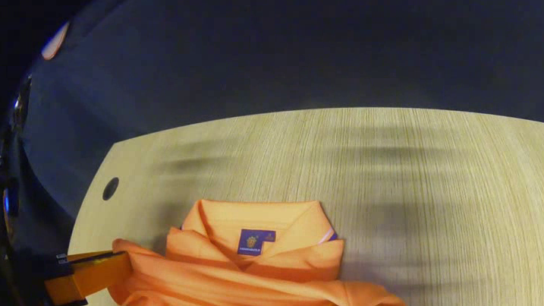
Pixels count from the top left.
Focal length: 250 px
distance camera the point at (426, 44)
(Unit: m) 0.188 metres
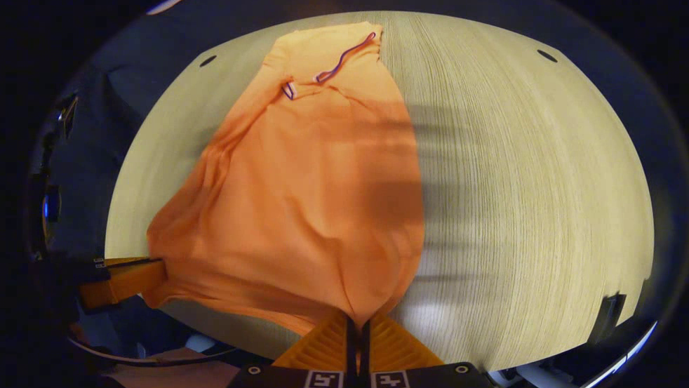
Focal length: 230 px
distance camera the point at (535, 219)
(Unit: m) 0.153 metres
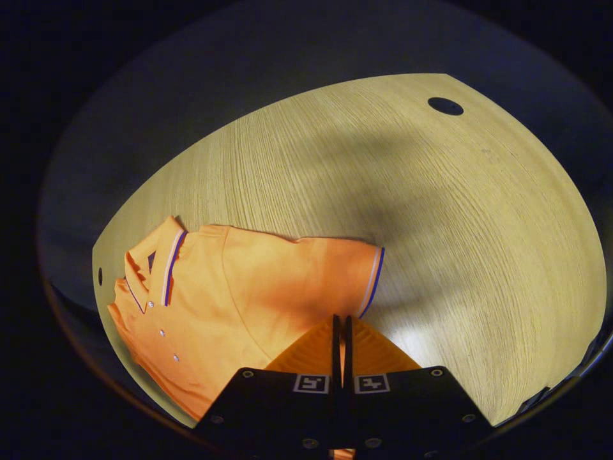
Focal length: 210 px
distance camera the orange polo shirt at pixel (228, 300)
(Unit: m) 0.185 metres
